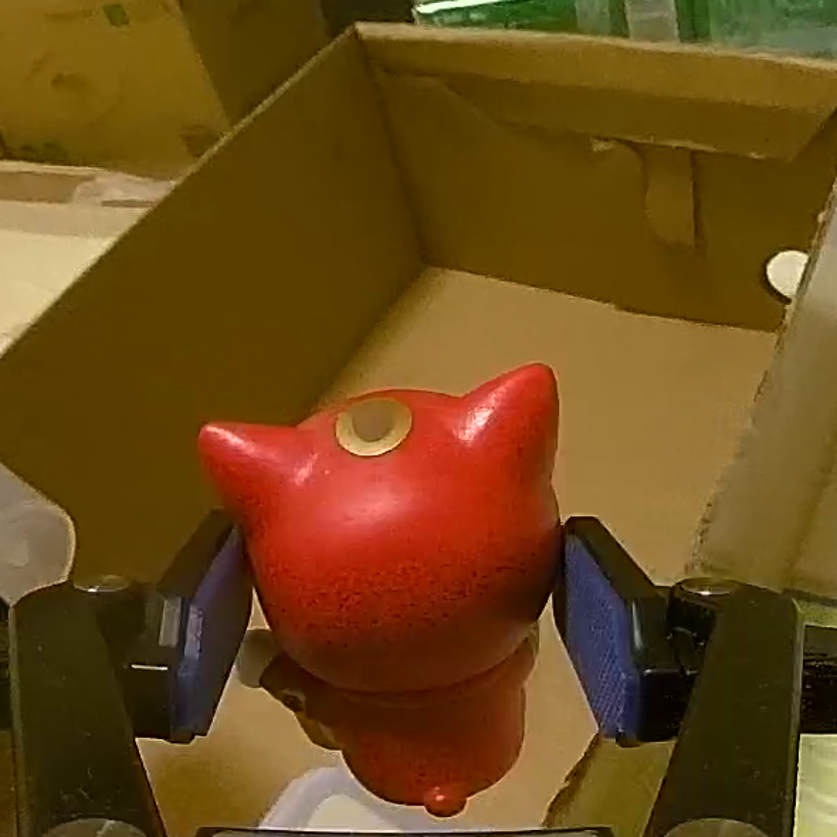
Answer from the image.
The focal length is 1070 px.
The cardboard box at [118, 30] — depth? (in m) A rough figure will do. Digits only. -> 1.16
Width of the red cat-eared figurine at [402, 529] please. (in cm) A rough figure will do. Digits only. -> 4
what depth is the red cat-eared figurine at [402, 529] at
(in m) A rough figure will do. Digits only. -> 0.12
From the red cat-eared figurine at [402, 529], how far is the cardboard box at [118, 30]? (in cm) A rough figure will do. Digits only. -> 113
